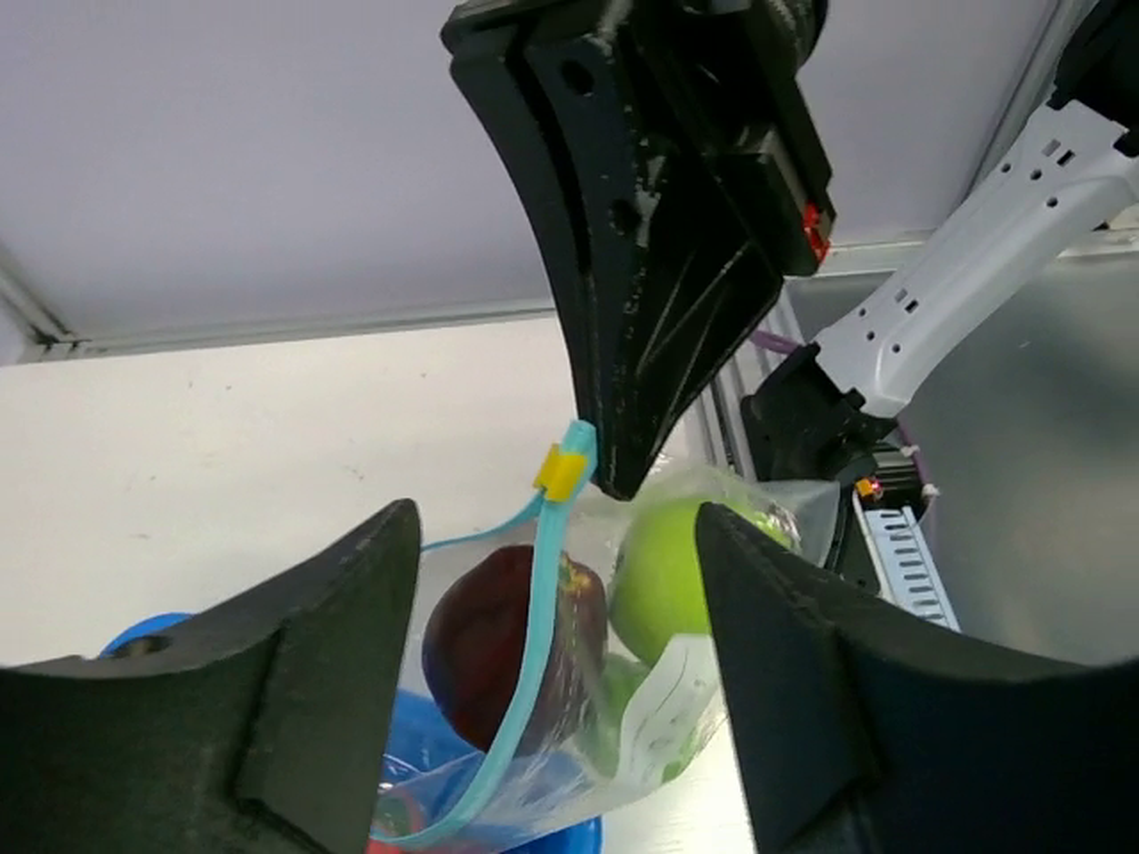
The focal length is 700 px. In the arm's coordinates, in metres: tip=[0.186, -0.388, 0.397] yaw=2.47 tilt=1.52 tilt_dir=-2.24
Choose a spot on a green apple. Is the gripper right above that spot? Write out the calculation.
Green apple: pixel (659, 588)
Spot straight below the gripper: (585, 676)
Offset right in the picture ≈ 0.027 m
Offset up in the picture ≈ 0.040 m
Picture right, in the arm's axes = (cos(yaw), sin(yaw)) = (cos(2.47), sin(2.47)) = (-0.783, 0.622)
Picture up, in the arm's axes = (-sin(yaw), cos(yaw)) = (-0.622, -0.783)
Move = offset right × picture right + offset up × picture up = 0.027 × (-0.783, 0.622) + 0.040 × (-0.622, -0.783) = (-0.046, -0.015) m
Target = tip + move = (0.186, -0.388) + (-0.046, -0.015) = (0.140, -0.403) m
Length of the move = √((-0.046)² + (-0.015)²) = 0.048 m
Lined up (within 0.02 m)? 0.048 ≥ 0.02, so no
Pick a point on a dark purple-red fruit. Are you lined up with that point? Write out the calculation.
Dark purple-red fruit: pixel (476, 627)
Spot straight below the gripper: (585, 676)
Offset right in the picture ≈ -0.033 m
Offset up in the picture ≈ 0.007 m
Picture right, in the arm's axes = (cos(yaw), sin(yaw)) = (cos(2.47), sin(2.47)) = (-0.783, 0.622)
Picture up, in the arm's axes = (-sin(yaw), cos(yaw)) = (-0.622, -0.783)
Move = offset right × picture right + offset up × picture up = -0.033 × (-0.783, 0.622) + 0.007 × (-0.622, -0.783) = (0.021, -0.026) m
Target = tip + move = (0.186, -0.388) + (0.021, -0.026) = (0.207, -0.414) m
Length of the move = √(0.021² + (-0.026)²) = 0.033 m
Lined up (within 0.02 m)? 0.033 ≥ 0.02, so no
